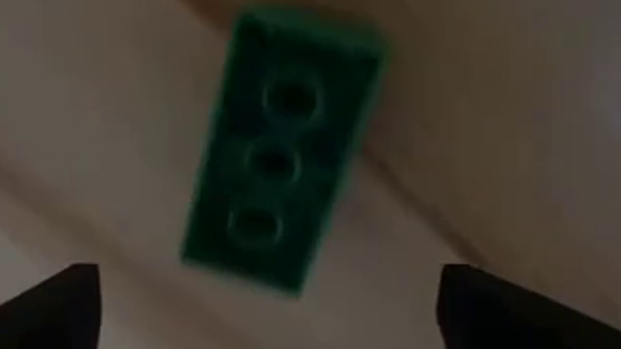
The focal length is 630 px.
- does the camera sit more than 100 millimeters from the green brick at pixel (282, 168)
(1) No
(2) Yes
- 2
- How far away from the viewer does pixel (164, 14) sit?
(1) 231 millimeters
(2) 153 millimeters
- 2
- Would you say pixel (529, 197) sits under 74 millimeters away from the camera?
(1) Yes
(2) No
- 2
- How far is pixel (193, 182) from me, looking through this camera?
(1) 171 millimeters
(2) 298 millimeters
- 1
- how about pixel (589, 74), is it farther than 300 millimeters from the camera
(1) No
(2) Yes
- 1
- Distance, pixel (193, 182) to the green brick at pixel (282, 168)?
(1) 40 millimeters
(2) 24 millimeters
- 1
